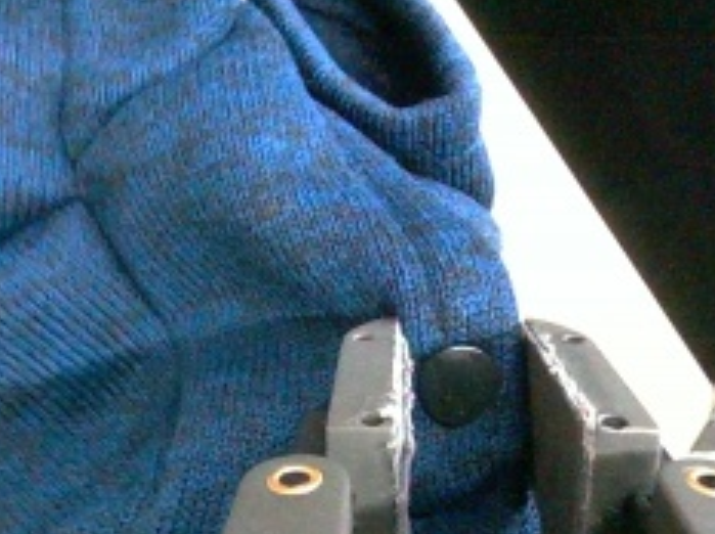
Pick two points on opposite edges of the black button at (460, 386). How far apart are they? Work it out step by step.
Physical size ≈ 1.4 cm
Endpoints: (460, 345), (460, 425)
Size in the image = 425 − 345 = 80 px
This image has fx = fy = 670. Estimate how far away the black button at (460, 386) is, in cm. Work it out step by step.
Depth = focal length × physical size ÷ size in the image = 670 × 1.4 ÷ 80 = 11.7 cm
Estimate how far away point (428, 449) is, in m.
0.111
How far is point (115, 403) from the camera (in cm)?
14.4
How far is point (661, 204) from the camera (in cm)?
120.4
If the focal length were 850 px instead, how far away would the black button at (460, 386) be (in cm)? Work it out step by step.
Depth = focal length × physical size ÷ size in the image = 850 × 1.4 ÷ 80 = 14.9 cm
